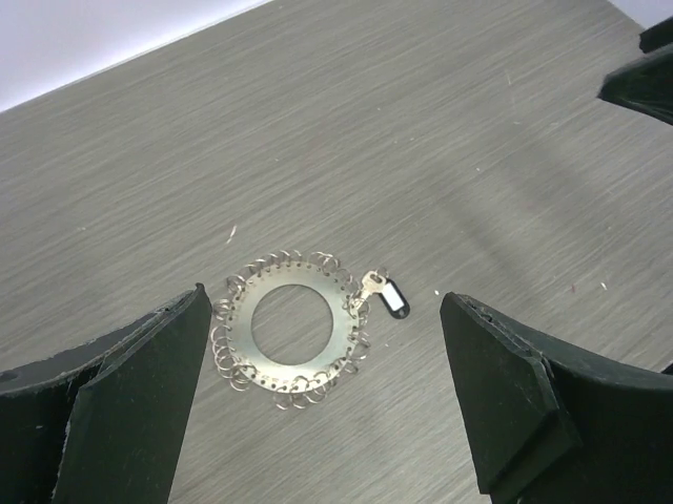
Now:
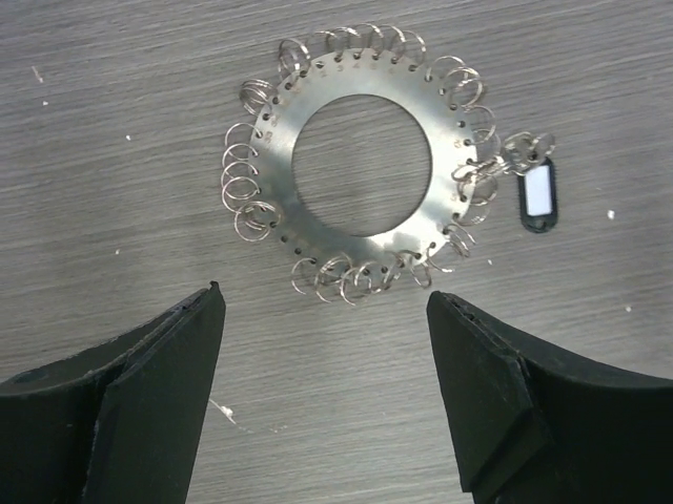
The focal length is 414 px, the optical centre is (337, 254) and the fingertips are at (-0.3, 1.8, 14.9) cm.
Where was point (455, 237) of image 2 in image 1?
[359, 339]
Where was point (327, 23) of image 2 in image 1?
[248, 261]
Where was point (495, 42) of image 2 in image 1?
[335, 238]
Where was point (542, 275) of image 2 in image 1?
[419, 340]
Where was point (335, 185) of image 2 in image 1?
[281, 339]
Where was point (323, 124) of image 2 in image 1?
[263, 310]
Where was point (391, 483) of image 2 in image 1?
out of view
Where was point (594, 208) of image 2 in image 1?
[426, 293]
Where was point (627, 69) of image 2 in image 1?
[404, 225]
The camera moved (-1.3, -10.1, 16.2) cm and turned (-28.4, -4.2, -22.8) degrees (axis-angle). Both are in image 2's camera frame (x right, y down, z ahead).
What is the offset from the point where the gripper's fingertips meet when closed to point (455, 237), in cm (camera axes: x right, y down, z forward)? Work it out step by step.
Same point in image 1: (359, 339)
Lens distortion: small
Corrected for the turn = (359, 339) rotated by (28.4, 4.2, 22.8) degrees = (396, 143)
Parallax in y = 143 - 237 = -94 px
Pixels from centre = 143 - 254 = -111 px
Depth = (focal length * move down - pixels from centre * move ahead) / parallax = (414 * (-10.1) - (-111) * 16.2) / (-94) = (-4181.4 - (-1798.2)) / (-94) = -2383.2 / (-94) = 25.4 cm
Right of the camera = (x - centre x) * depth / focal length = (455 - 337) * 25.4 / 414 = 7.2 cm
Down from the camera = (y - centre y) * depth / focal length = (237 - 254) * 25.4 / 414 = -1.0 cm
Offset = (right, down, depth) - fingertips = (7.2, -1.0, 25.4) - (-0.3, 1.8, 14.9) = (7.5, -2.8, 10.5) cm
Would closing now pinch that exact spot? no
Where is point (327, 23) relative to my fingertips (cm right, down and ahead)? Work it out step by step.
Same point in image 1: (248, 261)
Lens distortion: small, but there's too little parallax to triangulate reliably
Estimated depth ~ 24.8 cm
Right of the camera ~ -0.6 cm
Down from the camera ~ -14.0 cm
Offset = (right, down, depth) - fingertips = (-0.6, -14.0, 24.8) - (-0.3, 1.8, 14.9) = (-0.3, -15.8, 9.9) cm
Would closing now pinch that exact spot? no
